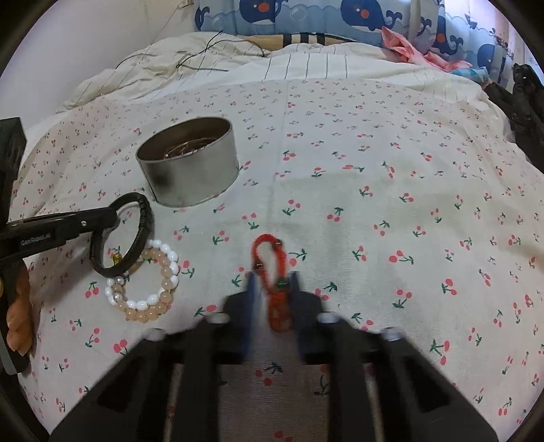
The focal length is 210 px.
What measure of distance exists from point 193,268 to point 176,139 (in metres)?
0.159

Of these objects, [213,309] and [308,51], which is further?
[308,51]

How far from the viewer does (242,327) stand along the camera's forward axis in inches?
3.24

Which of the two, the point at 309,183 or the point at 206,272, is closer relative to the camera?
the point at 206,272

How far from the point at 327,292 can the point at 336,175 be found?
0.311ft

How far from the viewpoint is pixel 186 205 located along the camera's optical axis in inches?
6.84

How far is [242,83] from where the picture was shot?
411mm

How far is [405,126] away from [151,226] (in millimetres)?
331

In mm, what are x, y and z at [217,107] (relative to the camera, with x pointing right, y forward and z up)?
(-99, 318, 213)

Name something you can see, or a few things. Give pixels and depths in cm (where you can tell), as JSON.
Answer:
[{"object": "round metal tin", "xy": [190, 177], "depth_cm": 15.8}, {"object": "black braided bracelet", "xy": [145, 217]}, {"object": "striped duvet", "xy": [306, 64], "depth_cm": 45.3}, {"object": "red cord bracelet", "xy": [261, 245]}]

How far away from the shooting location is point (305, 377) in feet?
0.279

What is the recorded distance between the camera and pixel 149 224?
14.8 cm

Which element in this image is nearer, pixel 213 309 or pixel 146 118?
pixel 213 309

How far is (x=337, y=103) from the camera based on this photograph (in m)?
0.292

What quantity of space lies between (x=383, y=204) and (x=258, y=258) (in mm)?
104

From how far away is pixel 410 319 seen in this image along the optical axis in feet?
0.305

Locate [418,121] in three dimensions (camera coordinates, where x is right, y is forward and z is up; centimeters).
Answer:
(22.8, 23.9, 16.8)

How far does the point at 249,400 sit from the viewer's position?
0.078 metres
